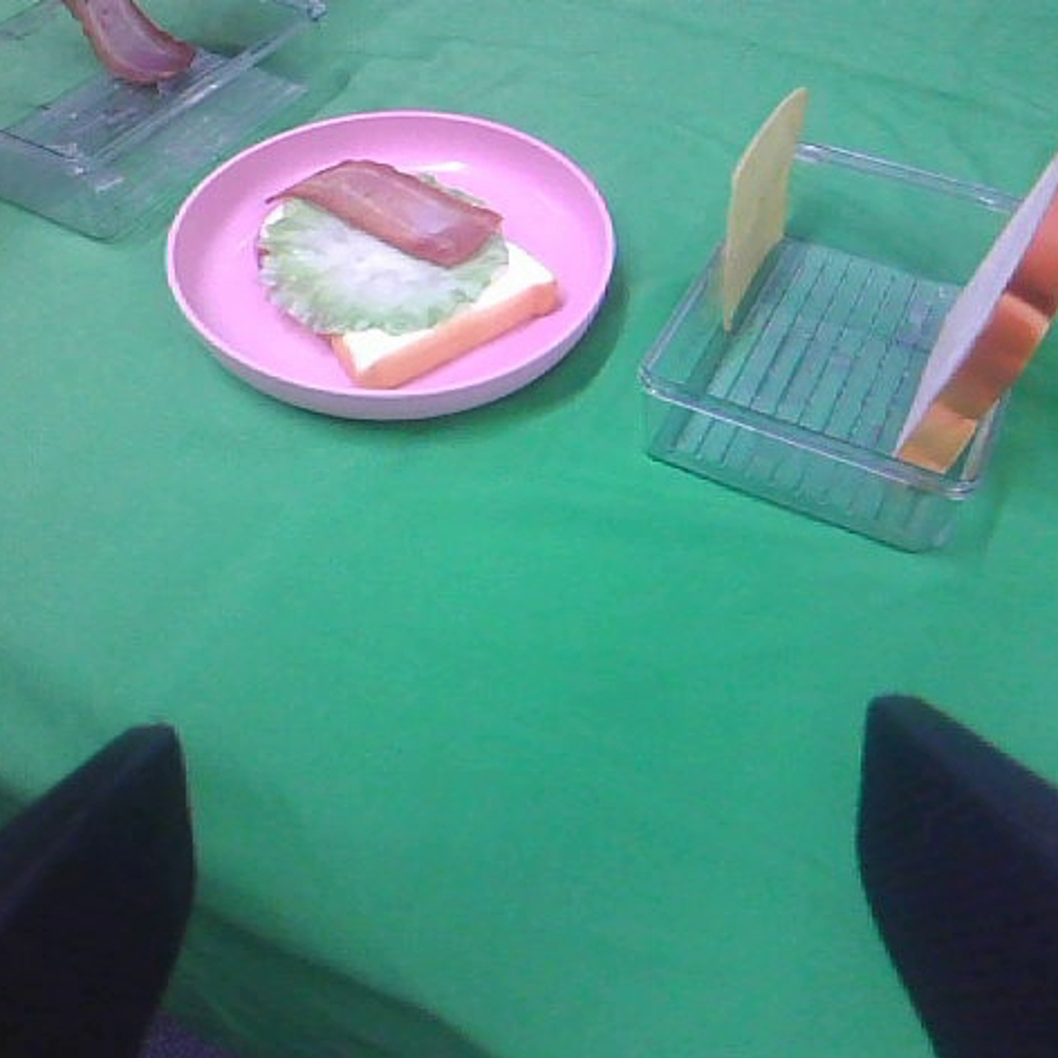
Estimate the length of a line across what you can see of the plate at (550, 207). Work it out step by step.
Real span ≈ 20.1 cm
Edge pixels: (166, 264), (610, 264)
Apparent span = 610 - 166 = 444 px
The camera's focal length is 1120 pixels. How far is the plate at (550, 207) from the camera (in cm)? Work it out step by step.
Distance = focal length * real span / apparent span = 1120 * 20.1 / 444 = 50.7 cm
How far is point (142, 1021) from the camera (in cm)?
10.4
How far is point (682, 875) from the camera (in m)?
0.355
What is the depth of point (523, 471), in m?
0.465
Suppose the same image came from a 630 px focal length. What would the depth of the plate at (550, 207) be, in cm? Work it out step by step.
Distance = focal length * real span / apparent span = 630 * 20.1 / 444 = 28.5 cm
